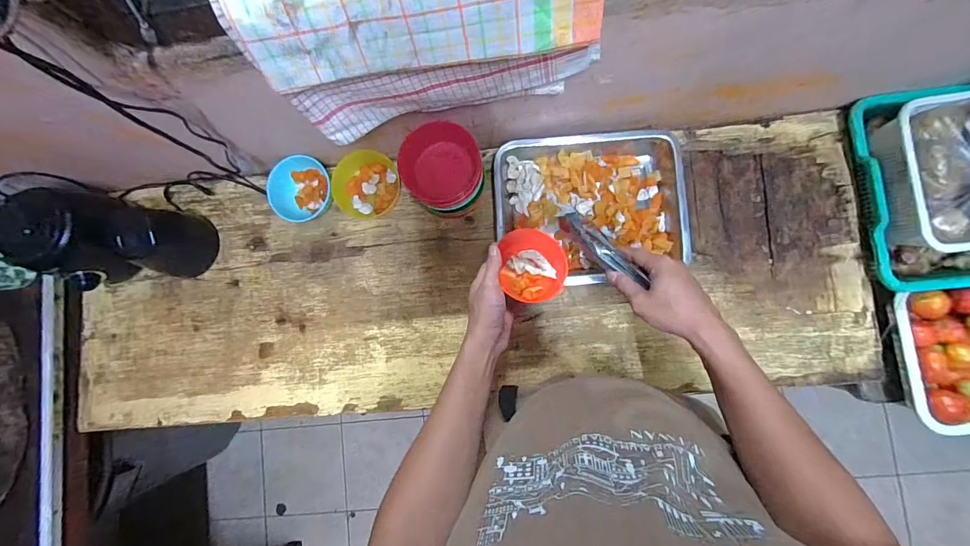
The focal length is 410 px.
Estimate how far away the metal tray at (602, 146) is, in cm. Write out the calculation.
Opposite edges: (492, 197), (687, 197)
Real size ≈ 32.8 cm
Size in pixels = 687 - 492 = 195 px
Depth = focal length × real size / size in pixels = 410 × 32.8 / 195 = 69.0 cm
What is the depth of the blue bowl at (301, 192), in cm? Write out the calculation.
Opposite edges: (297, 154), (297, 223)
Real size ≈ 12.3 cm
Size in pixels = 223 - 154 = 69 px
Depth = focal length × real size / size in pixels = 410 × 12.3 / 69 = 73.1 cm
